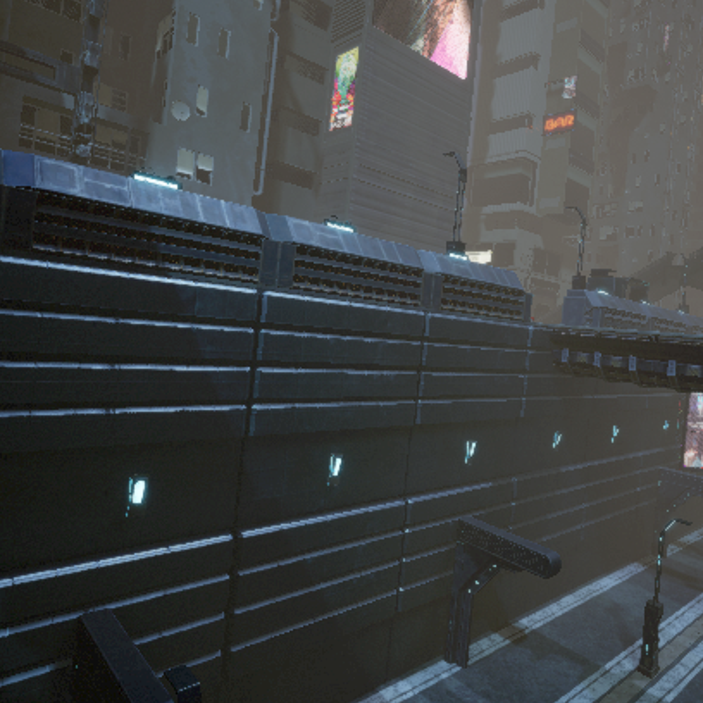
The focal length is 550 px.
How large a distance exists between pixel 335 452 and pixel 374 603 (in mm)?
5129

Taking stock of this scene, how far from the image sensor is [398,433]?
17485 millimetres

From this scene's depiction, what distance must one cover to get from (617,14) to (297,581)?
7889 centimetres

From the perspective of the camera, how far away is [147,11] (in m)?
26.8

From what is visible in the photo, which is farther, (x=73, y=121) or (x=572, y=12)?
(x=572, y=12)

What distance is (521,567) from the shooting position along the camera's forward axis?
57.5 ft

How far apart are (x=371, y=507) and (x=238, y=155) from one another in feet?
59.2

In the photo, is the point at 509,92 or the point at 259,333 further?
the point at 509,92

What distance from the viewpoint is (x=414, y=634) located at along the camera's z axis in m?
19.0

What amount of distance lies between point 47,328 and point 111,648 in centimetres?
607

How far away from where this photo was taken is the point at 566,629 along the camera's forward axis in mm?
22477

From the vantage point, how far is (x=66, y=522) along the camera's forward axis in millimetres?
11588

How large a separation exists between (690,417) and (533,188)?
29.4 m

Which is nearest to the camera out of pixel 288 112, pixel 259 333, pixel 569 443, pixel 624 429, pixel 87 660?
pixel 87 660

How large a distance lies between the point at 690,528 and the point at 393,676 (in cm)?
2710

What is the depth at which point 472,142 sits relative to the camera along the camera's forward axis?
5770cm

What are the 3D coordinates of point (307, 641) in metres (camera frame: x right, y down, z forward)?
(-1.16, 7.91, 15.71)

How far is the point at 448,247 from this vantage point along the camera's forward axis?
2256 cm

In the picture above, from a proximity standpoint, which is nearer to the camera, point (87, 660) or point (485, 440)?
point (87, 660)

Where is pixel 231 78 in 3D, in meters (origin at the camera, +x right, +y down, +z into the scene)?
(-5.63, -13.00, 25.63)

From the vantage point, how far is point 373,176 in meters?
29.8

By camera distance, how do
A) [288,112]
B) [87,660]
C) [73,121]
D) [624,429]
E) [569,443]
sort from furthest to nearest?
[288,112] > [624,429] > [569,443] > [73,121] > [87,660]

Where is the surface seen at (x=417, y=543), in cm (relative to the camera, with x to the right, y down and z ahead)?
(220, 619, 1826)
